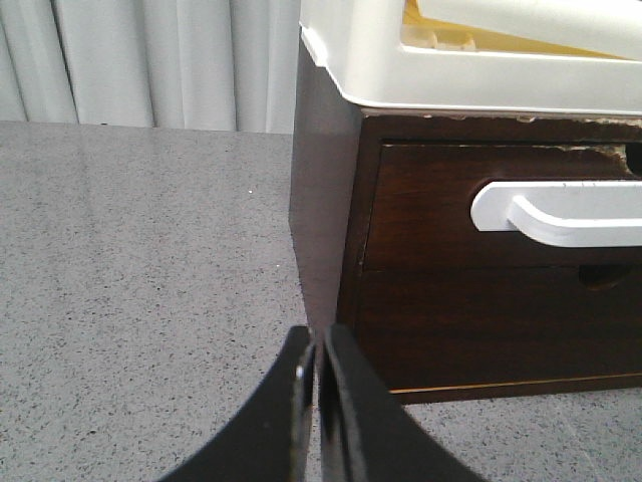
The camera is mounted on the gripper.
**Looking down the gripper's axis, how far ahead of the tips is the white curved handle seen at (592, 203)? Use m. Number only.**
0.160

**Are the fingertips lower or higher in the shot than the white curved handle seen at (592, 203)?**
lower

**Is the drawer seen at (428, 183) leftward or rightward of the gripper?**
right

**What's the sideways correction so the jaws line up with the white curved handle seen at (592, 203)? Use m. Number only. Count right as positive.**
0.151

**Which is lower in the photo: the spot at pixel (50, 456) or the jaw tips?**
the spot at pixel (50, 456)

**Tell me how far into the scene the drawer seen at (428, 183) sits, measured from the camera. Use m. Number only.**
0.260

